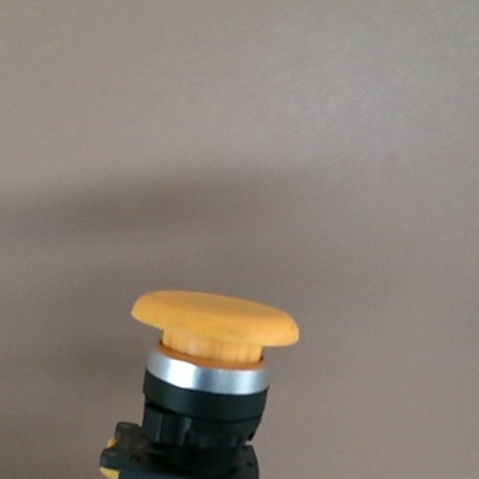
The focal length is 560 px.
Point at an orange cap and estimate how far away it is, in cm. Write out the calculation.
Location: (217, 321)
Opposite edges: (132, 316), (297, 341)
Size in the image = √((297 − 132)² + (341 − 316)²) = 167 px
Physical size ≈ 4.1 cm
Distance = focal length × physical size ÷ size in the image = 560 × 4.1 ÷ 167 = 13.7 cm
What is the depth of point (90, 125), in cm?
31.5
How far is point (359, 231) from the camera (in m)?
0.323
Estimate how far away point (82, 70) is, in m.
0.307
